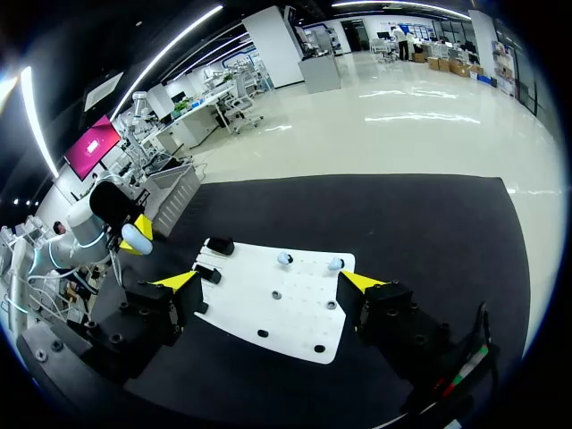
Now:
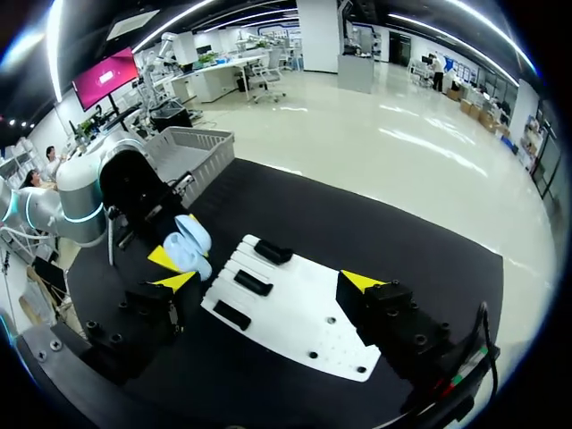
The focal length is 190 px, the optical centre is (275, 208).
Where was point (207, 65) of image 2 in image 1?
[184, 112]
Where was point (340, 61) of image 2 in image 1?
[301, 67]
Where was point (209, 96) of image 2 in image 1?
[195, 140]
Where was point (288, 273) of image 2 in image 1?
[235, 260]
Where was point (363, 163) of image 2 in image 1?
[349, 155]
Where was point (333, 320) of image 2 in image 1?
[277, 294]
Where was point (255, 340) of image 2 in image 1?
[214, 324]
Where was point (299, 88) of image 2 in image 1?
[276, 106]
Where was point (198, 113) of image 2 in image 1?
[189, 158]
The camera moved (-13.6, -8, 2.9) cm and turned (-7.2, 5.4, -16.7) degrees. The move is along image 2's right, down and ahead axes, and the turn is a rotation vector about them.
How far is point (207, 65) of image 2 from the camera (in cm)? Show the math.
Match in image 1: (184, 112)
Lens distortion: too large to triangulate
Estimated depth ≈ 304.2 cm
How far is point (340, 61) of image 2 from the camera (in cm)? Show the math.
Match in image 1: (301, 67)
Lens distortion: too large to triangulate
Estimated depth ≈ 262.9 cm
